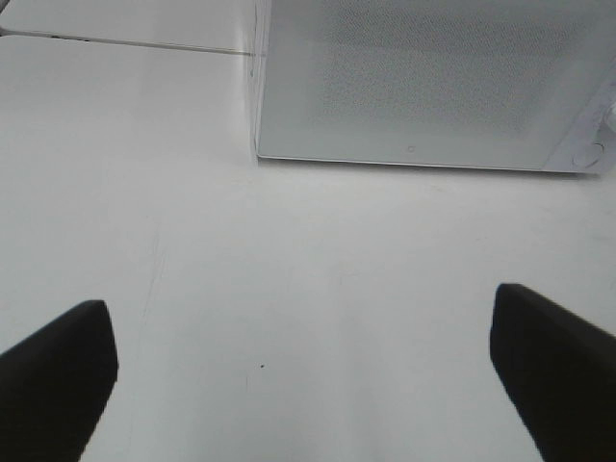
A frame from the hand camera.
What's the depth of the white table at (290, 242) in this frame?
Answer: 40.0 cm
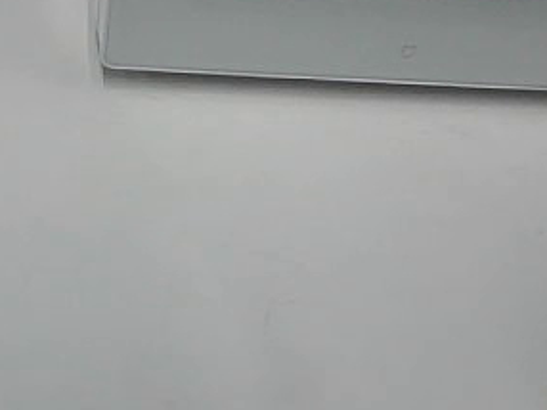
What's the depth of the spot at pixel (125, 129) in this frame?
Answer: 43.6 cm
